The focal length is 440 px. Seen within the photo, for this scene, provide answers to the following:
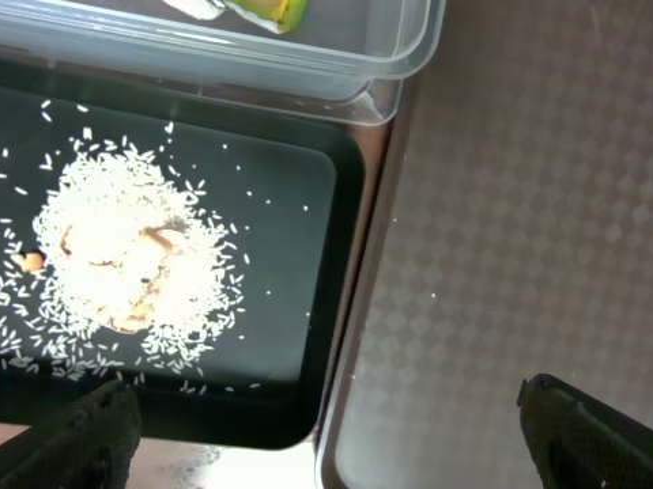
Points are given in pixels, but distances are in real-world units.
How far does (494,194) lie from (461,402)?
145 mm

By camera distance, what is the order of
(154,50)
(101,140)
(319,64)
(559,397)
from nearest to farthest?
(559,397) → (319,64) → (154,50) → (101,140)

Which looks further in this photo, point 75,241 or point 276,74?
point 75,241

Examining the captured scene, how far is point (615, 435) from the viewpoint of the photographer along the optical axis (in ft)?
0.209

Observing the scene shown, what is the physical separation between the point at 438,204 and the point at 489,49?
10.5 cm

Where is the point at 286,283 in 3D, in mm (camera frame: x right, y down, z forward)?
(-26, 25, 282)

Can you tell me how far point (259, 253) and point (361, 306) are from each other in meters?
0.075

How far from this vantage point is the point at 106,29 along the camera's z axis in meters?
0.168

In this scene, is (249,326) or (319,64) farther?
(249,326)

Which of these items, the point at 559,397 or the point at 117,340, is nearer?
the point at 559,397

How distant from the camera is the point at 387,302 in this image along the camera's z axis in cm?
29.2

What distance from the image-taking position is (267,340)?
284 mm

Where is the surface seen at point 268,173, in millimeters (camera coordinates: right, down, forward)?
(-36, -44, 273)

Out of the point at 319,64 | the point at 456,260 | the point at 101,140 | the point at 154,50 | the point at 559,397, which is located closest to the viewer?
the point at 559,397

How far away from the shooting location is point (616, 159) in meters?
0.304

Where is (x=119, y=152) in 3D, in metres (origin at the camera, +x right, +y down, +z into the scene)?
(-0.123, -0.054, 0.260)

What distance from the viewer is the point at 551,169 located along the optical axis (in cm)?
29.8

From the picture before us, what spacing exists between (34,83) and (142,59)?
0.220 ft

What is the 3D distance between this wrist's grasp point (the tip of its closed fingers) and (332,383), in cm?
20.6

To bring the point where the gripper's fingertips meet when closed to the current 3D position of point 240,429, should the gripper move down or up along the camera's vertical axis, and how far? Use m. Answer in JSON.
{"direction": "down", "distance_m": 0.083}

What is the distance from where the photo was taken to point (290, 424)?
28.4 centimetres

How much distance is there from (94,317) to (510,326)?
272 millimetres

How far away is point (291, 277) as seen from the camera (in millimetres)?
282

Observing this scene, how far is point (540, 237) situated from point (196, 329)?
23.7cm

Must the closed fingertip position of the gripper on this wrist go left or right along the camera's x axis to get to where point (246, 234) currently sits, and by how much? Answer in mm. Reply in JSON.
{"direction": "left", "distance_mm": 48}

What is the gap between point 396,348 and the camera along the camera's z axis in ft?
0.973

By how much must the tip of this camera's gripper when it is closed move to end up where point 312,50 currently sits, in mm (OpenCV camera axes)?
(-5, -109, 77)
